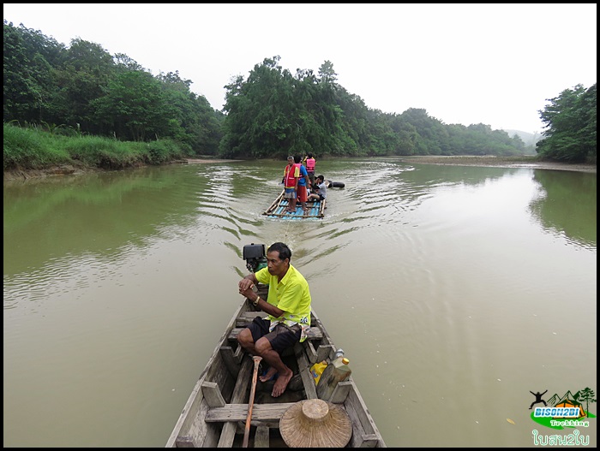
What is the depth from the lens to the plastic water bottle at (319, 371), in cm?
245.9
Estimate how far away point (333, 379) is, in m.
2.164
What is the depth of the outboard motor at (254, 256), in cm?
398.0
